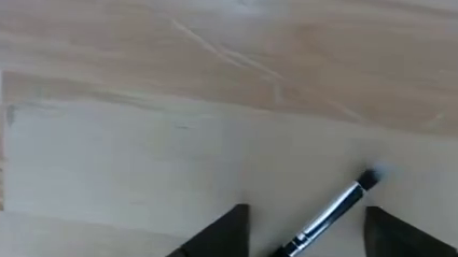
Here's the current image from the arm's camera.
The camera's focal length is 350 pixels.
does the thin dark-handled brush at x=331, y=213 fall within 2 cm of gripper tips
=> yes
